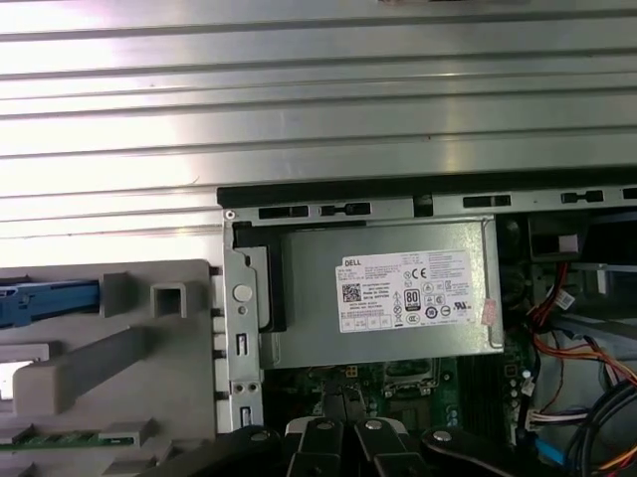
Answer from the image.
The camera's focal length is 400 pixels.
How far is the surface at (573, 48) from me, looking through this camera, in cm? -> 39
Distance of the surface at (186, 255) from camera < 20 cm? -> nope
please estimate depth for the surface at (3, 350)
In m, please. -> 0.35
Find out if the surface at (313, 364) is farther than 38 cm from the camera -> nope
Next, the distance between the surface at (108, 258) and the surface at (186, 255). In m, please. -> 0.07
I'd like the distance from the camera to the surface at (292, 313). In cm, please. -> 22
